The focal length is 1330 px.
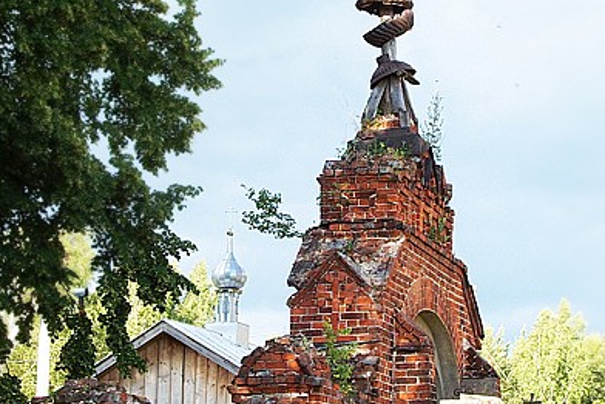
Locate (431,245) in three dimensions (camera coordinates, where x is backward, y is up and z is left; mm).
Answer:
(-13185, -435, -1275)

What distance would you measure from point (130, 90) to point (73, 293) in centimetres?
264

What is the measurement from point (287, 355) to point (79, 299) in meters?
4.93

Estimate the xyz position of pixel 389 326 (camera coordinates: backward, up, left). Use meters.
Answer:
(-12.00, -1.12, -0.78)

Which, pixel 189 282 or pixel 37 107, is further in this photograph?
pixel 189 282

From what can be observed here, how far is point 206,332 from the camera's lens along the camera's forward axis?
2219cm

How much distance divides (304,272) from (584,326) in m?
30.3

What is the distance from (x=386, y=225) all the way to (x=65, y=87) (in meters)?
3.57

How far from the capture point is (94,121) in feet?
45.0

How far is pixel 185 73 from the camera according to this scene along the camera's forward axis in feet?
47.5

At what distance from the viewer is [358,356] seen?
1169 centimetres

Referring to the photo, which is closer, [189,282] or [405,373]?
[405,373]

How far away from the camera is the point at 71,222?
43.9ft

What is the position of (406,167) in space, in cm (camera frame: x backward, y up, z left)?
(-1258, 33, -99)

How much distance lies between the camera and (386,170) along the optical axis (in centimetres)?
1234

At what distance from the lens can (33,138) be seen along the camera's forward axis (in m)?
12.8

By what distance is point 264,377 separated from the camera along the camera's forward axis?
10.8 metres

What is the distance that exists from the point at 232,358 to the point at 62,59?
8463 millimetres

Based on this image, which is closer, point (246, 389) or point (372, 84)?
point (246, 389)

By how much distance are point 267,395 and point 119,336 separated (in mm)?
4128

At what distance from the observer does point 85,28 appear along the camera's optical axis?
12854 millimetres
